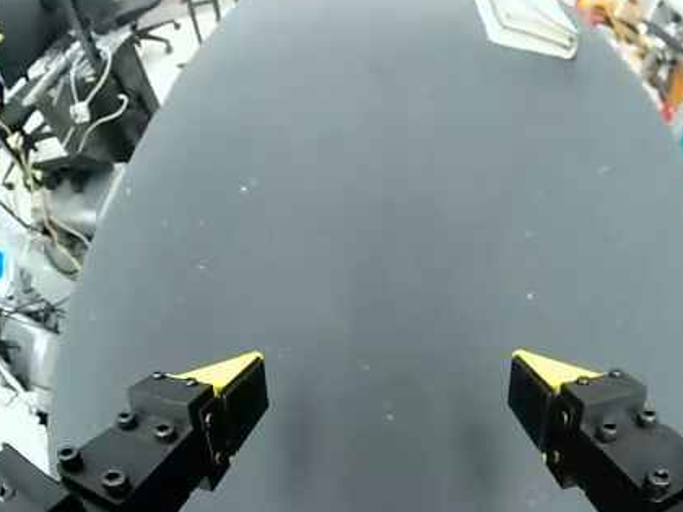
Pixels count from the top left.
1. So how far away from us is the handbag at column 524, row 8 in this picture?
Roughly 35.5 cm.
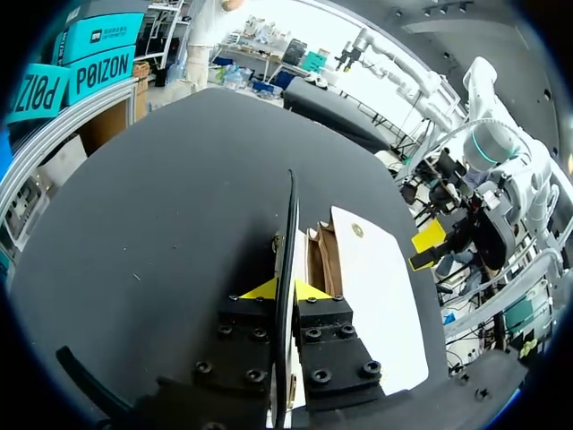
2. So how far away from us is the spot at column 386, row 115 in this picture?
Roughly 402.3 cm.
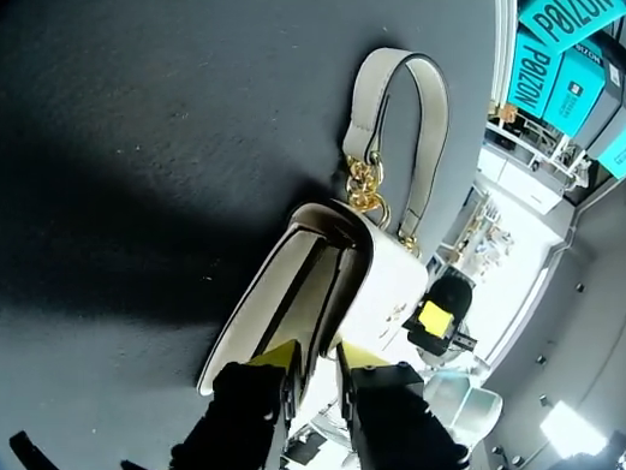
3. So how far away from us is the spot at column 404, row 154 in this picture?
Roughly 16.7 cm.
